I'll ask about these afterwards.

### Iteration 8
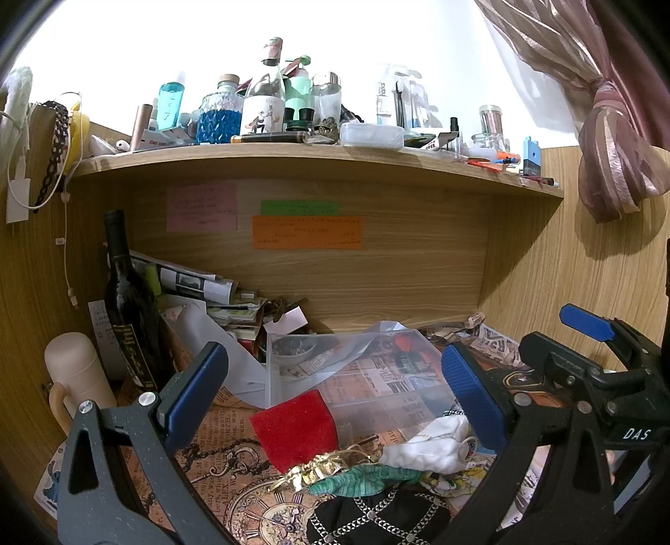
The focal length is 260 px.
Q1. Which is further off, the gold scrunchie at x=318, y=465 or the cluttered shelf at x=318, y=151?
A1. cluttered shelf

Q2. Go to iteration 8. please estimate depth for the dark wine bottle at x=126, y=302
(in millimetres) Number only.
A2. 224


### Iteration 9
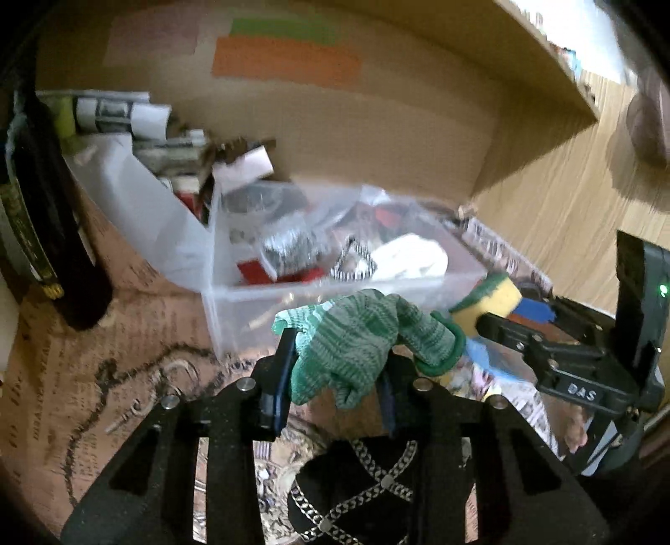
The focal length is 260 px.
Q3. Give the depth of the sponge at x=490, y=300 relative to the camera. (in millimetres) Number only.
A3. 166

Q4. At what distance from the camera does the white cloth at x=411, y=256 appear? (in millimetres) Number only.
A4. 256

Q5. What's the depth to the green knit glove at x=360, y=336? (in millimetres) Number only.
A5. 93

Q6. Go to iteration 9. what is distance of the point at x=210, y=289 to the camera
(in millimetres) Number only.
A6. 133

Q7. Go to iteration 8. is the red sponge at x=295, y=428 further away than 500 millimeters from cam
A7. no

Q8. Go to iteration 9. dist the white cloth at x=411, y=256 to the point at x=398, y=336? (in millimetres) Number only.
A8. 153

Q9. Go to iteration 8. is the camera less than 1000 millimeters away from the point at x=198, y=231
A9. yes

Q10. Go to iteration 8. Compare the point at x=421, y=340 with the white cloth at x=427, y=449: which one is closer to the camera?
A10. white cloth at x=427, y=449

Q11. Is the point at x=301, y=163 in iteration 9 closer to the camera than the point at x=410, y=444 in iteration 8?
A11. no

